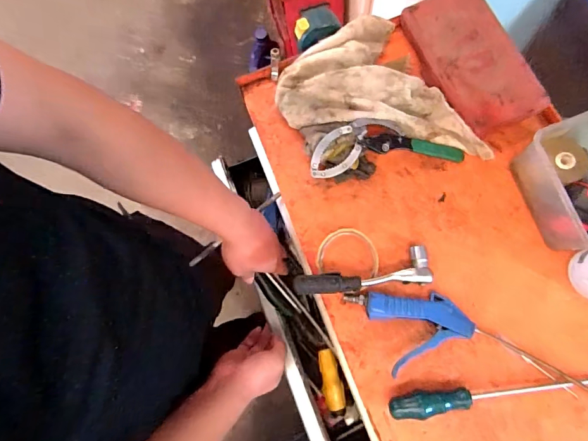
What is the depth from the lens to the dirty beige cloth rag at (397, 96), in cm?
56.6
